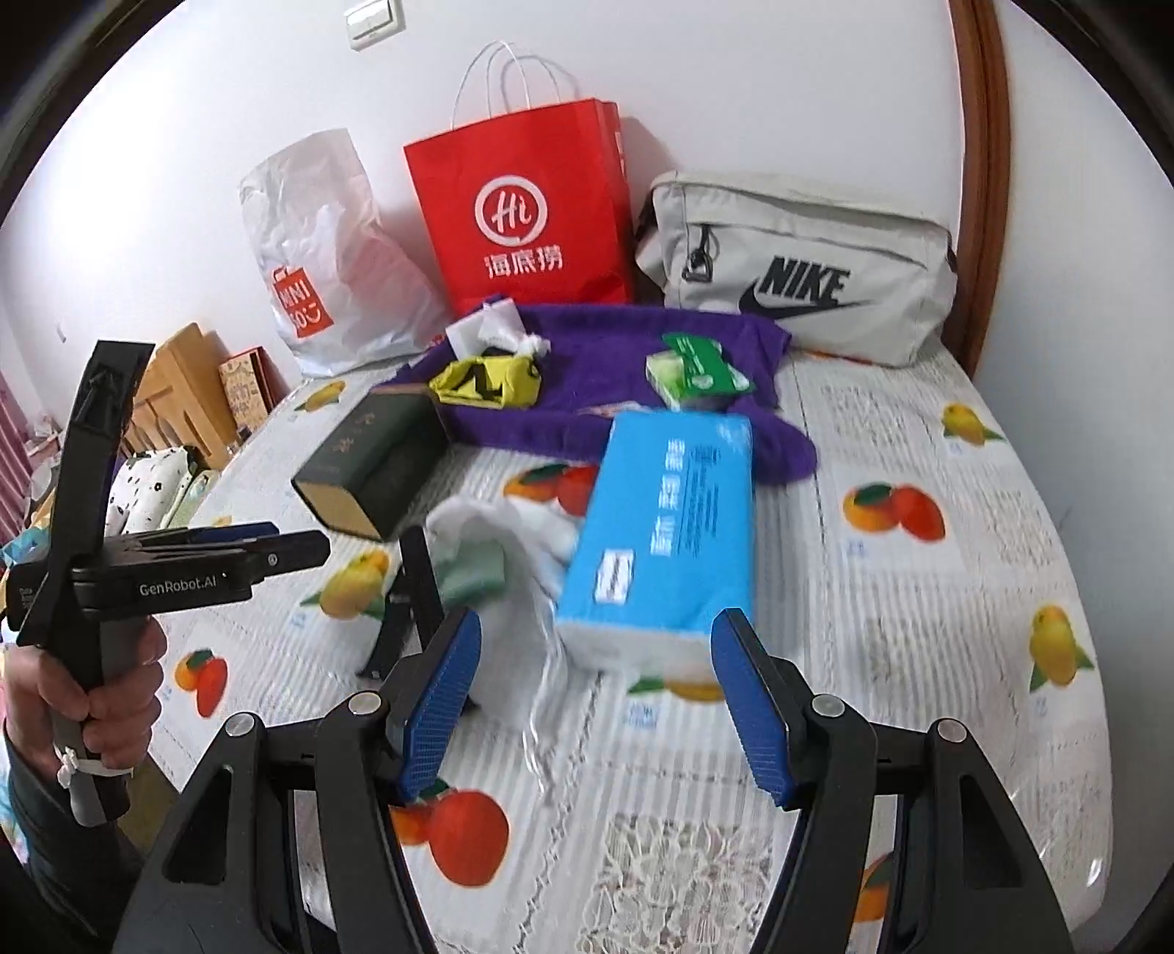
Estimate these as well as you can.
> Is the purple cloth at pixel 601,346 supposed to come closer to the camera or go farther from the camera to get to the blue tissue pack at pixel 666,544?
Closer.
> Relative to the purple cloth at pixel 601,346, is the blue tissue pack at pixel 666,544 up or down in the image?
Down.
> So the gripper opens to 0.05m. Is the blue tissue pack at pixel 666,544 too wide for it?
Yep.
